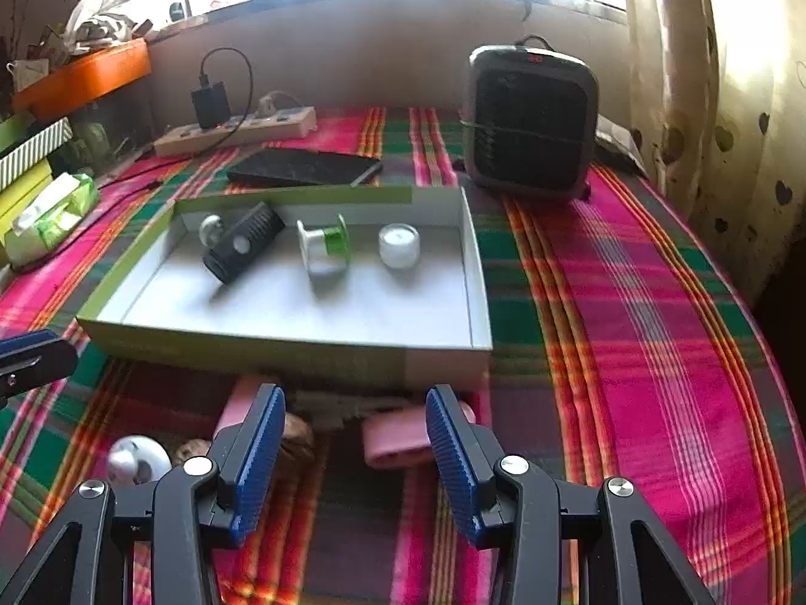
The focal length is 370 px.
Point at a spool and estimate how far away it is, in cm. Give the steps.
Pixel: (322, 241)
Endpoints: (300, 250), (348, 245)
Size in pixels = √((348 − 300)² + (250 − 245)²) = 48 px
Physical size ≈ 2.9 cm
Depth = focal length × physical size / size in pixels = 370 × 2.9 / 48 = 22.4 cm
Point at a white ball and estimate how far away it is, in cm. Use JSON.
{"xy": [138, 458], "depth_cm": 14.0}
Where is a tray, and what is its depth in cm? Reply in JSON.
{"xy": [288, 357], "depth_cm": 17.2}
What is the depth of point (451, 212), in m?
0.265
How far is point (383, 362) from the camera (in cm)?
16.5
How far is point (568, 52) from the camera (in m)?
0.429
